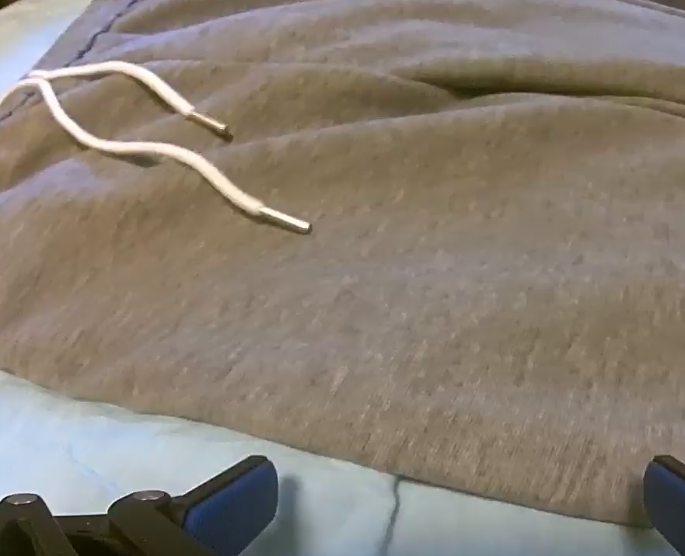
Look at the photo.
<question>How long would a straight line from the white drawstring at pixel (x=141, y=148) to the grey pants at pixel (x=493, y=241) be?</question>
<answer>16.6 cm</answer>
<question>I'd like the distance from the camera to the grey pants at pixel (x=493, y=241).</question>
<answer>22.3 cm</answer>
<question>Is the bed at pixel (x=26, y=451) nearer the camera than the white drawstring at pixel (x=141, y=148) is? Reply YES or NO.</question>
<answer>YES</answer>
<question>Where along the depth axis is the point at (x=365, y=359), counting from the camera?</question>
<answer>19.2 cm</answer>
<question>What's the spatial distance between the bed at pixel (x=26, y=451) and the point at (x=460, y=179)?</question>
<answer>20.4 cm</answer>
<question>Please report the distance between the lens and the point at (x=460, y=179).</question>
<answer>24.5 cm</answer>
<question>Distance from the point at (x=652, y=532) to the point at (x=365, y=359)?</question>
<answer>10.7 cm</answer>
<question>depth of the point at (x=185, y=67)</question>
<answer>29.9 cm</answer>
